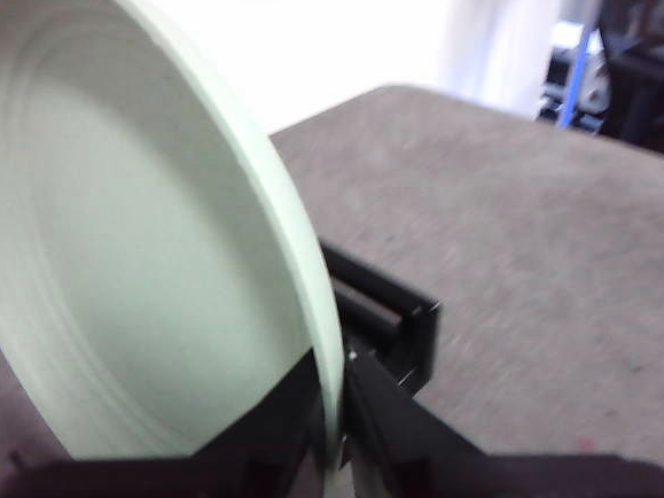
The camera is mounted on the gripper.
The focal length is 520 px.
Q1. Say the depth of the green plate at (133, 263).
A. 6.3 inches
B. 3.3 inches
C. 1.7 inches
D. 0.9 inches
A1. A

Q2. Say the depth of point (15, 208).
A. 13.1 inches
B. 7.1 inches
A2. B

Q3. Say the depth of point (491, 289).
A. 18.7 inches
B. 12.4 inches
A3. A

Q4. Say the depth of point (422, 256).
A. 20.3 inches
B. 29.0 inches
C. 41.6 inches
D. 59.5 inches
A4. A

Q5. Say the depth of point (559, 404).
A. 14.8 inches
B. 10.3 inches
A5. A

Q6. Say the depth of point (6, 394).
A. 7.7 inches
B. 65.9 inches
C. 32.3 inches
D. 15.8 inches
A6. D

